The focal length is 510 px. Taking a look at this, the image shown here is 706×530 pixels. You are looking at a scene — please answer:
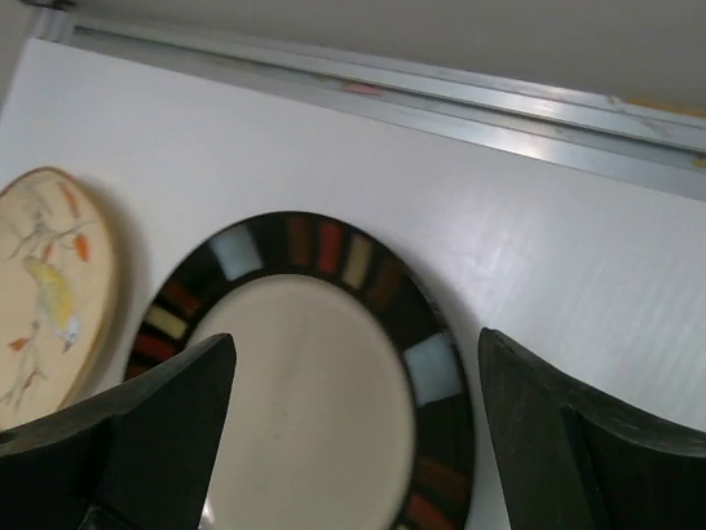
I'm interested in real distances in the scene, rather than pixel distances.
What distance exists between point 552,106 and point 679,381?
140mm

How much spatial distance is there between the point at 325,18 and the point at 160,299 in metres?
0.204

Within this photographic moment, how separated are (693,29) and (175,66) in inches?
13.39

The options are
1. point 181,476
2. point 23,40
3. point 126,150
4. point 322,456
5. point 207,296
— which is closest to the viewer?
point 181,476

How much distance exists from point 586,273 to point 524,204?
0.142 feet

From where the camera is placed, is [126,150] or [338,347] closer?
[338,347]

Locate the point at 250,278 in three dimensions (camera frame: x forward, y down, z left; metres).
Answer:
(0.295, 0.008, 0.059)

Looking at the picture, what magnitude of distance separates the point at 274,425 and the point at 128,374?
104 mm

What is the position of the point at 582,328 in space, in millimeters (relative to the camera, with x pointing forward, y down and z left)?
(218, 28, -100)

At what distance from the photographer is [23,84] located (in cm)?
50.0

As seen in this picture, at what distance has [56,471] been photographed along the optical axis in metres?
0.066

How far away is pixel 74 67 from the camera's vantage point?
0.459 m

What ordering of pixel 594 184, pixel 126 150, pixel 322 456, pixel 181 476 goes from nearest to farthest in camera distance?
pixel 181 476, pixel 594 184, pixel 322 456, pixel 126 150

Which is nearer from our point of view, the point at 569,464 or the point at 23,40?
the point at 569,464

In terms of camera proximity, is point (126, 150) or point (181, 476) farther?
point (126, 150)

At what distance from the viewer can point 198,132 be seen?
0.364 metres

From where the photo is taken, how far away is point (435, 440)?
219 mm

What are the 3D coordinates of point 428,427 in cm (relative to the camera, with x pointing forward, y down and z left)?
(22.2, 7.1, -3.3)

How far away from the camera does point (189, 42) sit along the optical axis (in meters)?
0.400

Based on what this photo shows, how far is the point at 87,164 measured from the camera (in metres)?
0.424

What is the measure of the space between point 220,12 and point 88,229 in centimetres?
18.7

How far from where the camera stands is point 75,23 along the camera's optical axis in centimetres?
48.3

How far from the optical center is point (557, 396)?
3.65 inches
